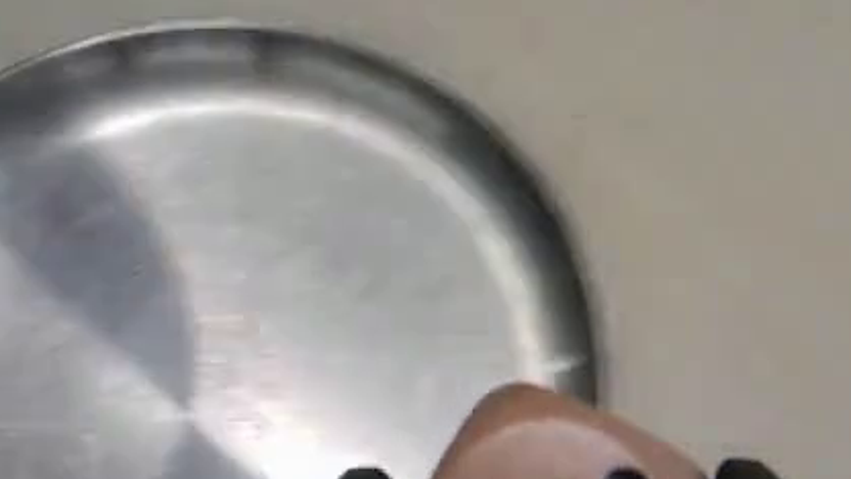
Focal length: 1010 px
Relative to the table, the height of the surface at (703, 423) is 0.0 cm.
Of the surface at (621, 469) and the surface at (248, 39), the surface at (621, 469) is higher.
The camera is 30.5 cm above the table.
